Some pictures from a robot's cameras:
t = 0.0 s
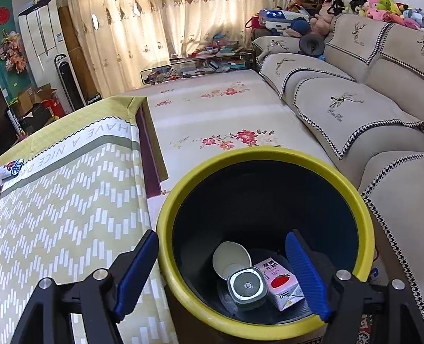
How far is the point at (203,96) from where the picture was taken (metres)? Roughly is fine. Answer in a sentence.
The point at (203,96) is at a depth of 1.64 m.
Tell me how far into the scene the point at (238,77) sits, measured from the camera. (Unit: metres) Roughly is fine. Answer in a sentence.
The point at (238,77) lies at roughly 1.93 m from the camera.
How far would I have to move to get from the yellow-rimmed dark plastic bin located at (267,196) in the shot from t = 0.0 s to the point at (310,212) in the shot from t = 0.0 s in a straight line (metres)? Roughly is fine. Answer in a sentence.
The actual distance between the yellow-rimmed dark plastic bin located at (267,196) in the shot from t = 0.0 s and the point at (310,212) in the shot from t = 0.0 s is close to 0.07 m.
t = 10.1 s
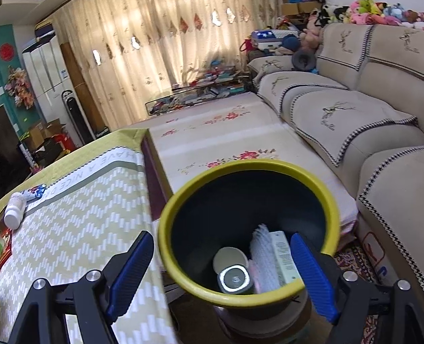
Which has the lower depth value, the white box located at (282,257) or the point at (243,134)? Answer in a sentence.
Comparing the white box located at (282,257) with the point at (243,134), the nearer to the camera is the white box located at (282,257).
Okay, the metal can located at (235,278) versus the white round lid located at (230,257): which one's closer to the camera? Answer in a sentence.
Comparing how far the metal can located at (235,278) and the white round lid located at (230,257) are from the camera, the nearer is the metal can.
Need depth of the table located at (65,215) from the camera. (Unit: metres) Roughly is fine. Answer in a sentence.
In this image, the depth of the table located at (65,215) is roughly 0.26 m.
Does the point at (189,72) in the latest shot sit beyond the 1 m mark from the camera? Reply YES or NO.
YES
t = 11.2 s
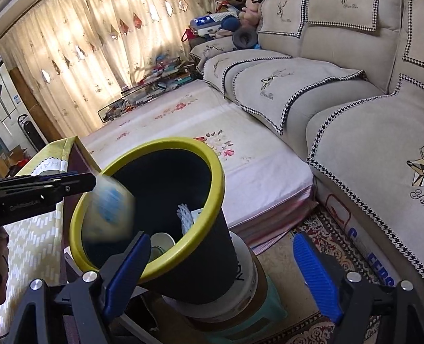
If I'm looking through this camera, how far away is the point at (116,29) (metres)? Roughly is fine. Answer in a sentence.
Relative to the camera, the point at (116,29) sits at a depth of 1.94 m.
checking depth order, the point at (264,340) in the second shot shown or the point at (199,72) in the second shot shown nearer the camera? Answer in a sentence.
In the comparison between the point at (264,340) in the second shot shown and the point at (199,72) in the second shot shown, the closer to the camera is the point at (264,340) in the second shot shown.
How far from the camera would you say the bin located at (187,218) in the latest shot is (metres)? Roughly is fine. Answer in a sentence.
The z-distance from the camera to the bin located at (187,218) in the latest shot is 0.36 m.
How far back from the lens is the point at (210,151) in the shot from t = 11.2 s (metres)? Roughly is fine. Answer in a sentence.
The point at (210,151) in the shot from t = 11.2 s lies at roughly 0.26 m from the camera.
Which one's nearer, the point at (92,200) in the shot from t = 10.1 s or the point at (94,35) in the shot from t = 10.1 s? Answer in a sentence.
Depth-wise, of the point at (92,200) in the shot from t = 10.1 s and the point at (94,35) in the shot from t = 10.1 s, the nearer is the point at (92,200) in the shot from t = 10.1 s.
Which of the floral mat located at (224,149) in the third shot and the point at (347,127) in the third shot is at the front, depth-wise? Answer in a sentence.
Of the floral mat located at (224,149) in the third shot and the point at (347,127) in the third shot, the camera is closer to the point at (347,127) in the third shot.
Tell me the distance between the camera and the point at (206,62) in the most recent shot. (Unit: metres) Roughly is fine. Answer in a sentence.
The camera is separated from the point at (206,62) in the most recent shot by 1.68 m.
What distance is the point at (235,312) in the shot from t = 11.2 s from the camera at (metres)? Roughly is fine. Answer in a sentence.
From where the picture was taken, the point at (235,312) in the shot from t = 11.2 s is about 0.36 m away.
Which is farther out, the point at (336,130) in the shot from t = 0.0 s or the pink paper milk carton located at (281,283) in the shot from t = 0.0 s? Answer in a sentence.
Ranking the point at (336,130) in the shot from t = 0.0 s and the pink paper milk carton located at (281,283) in the shot from t = 0.0 s by depth, the farther comes out as the point at (336,130) in the shot from t = 0.0 s.
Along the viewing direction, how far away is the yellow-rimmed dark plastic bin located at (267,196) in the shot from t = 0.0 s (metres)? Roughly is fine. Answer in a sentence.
Looking through the camera, the yellow-rimmed dark plastic bin located at (267,196) in the shot from t = 0.0 s is about 0.30 m away.
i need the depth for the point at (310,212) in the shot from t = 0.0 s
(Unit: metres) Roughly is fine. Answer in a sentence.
The camera is separated from the point at (310,212) in the shot from t = 0.0 s by 0.27 m.
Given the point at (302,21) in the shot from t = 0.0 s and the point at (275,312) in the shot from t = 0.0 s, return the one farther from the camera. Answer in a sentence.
Of the point at (302,21) in the shot from t = 0.0 s and the point at (275,312) in the shot from t = 0.0 s, the one with the larger depth is the point at (302,21) in the shot from t = 0.0 s.
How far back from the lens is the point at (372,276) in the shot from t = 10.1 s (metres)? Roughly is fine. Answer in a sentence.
The distance between the camera and the point at (372,276) in the shot from t = 10.1 s comes out to 0.59 m.
